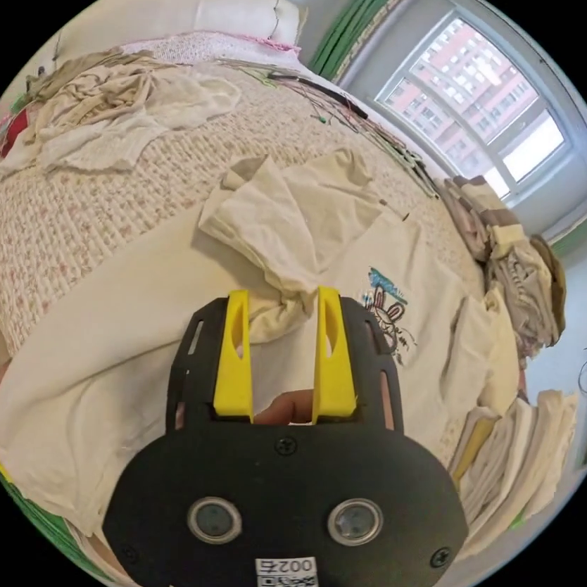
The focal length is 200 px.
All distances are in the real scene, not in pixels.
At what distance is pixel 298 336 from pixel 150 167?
11.69 inches

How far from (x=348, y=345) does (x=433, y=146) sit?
2548mm

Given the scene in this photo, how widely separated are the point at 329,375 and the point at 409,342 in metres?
0.24

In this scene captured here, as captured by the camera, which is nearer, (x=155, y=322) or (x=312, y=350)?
(x=155, y=322)

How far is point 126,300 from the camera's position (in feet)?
0.46

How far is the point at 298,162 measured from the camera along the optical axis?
31.8 cm

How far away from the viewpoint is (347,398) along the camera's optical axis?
0.06m

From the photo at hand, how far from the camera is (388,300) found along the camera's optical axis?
26.4cm

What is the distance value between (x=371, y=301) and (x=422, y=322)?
0.373 feet

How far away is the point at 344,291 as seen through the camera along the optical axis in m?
0.24

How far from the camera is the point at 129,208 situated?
16.9 centimetres

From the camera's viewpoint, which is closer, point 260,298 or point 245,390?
point 245,390

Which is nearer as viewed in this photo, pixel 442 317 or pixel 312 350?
pixel 312 350

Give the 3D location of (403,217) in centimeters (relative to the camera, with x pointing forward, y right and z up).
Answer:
(39.5, 25.4, 17.3)

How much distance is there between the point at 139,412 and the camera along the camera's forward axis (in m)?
0.11

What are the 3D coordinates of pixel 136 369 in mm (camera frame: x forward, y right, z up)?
(125, -130, -63)

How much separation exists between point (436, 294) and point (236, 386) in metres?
0.40

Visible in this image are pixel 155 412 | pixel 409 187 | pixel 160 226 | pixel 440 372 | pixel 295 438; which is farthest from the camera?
pixel 409 187

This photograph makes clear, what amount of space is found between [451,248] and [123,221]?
2.441 feet

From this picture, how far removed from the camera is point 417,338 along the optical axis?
0.26 metres

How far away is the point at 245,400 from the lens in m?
0.06

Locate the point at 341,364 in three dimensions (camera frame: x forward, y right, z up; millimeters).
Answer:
(73, 19, -28)

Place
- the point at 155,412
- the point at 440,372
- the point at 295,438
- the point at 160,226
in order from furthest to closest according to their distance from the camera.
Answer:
the point at 440,372
the point at 160,226
the point at 155,412
the point at 295,438
